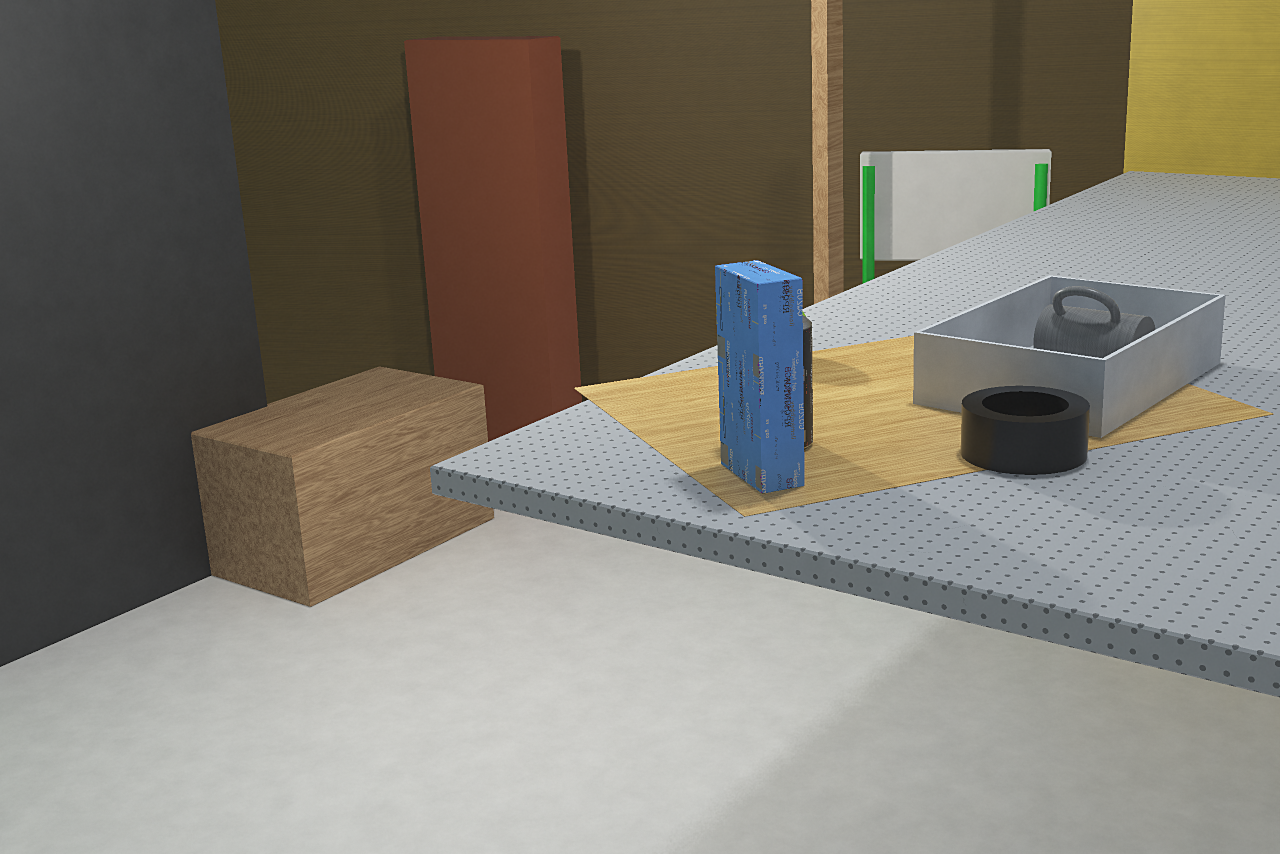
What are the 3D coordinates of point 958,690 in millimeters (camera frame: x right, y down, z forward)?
(582, 481, 2702)

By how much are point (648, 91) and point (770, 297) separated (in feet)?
9.478

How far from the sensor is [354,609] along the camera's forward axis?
315.8 centimetres

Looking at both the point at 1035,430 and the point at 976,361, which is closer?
the point at 1035,430

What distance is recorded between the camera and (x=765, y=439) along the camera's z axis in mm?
1263

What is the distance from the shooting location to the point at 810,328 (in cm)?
135.0

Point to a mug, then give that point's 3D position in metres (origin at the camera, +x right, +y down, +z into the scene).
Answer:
(1087, 326), at (0.466, -0.105, 1.539)

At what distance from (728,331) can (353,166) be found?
317.4cm

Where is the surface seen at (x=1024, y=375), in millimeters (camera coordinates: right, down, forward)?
(367, -49, 1411)

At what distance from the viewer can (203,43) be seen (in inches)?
123.49

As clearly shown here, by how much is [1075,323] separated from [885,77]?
244.6cm

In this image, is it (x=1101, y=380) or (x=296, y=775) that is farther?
(x=296, y=775)

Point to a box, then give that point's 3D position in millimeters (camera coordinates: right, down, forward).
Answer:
[761,374], at (102, -44, 1244)

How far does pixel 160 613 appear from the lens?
318.4 cm

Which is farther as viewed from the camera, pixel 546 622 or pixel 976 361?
pixel 546 622

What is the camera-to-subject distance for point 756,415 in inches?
49.68

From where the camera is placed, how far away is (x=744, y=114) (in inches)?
156.02

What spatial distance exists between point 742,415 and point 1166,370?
475mm

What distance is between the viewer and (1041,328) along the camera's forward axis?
156.9cm
